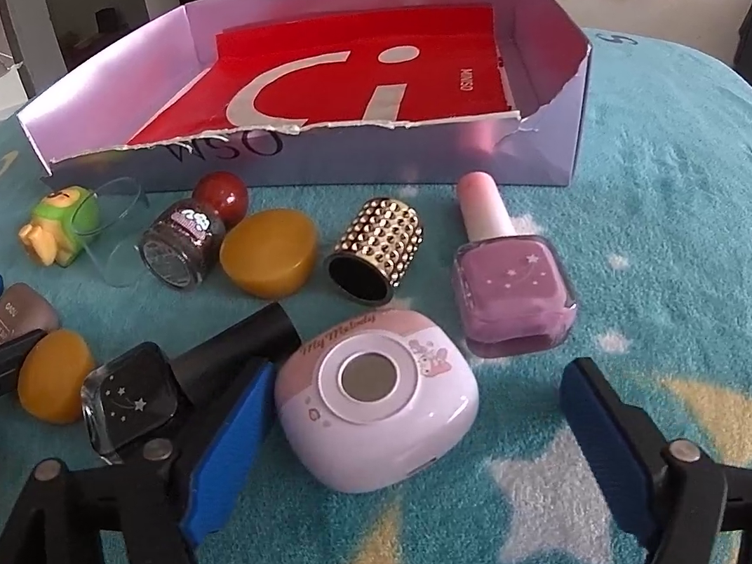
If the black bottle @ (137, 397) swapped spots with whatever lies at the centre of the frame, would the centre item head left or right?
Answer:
Left
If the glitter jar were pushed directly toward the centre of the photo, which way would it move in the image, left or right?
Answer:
Right
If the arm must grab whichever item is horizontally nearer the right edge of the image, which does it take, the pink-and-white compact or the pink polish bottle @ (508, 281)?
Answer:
The pink polish bottle
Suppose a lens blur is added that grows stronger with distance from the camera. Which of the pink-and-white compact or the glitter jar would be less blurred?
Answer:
The pink-and-white compact
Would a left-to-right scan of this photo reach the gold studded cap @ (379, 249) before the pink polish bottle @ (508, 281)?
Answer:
Yes
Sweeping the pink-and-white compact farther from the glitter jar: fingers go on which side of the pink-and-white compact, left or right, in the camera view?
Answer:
Left
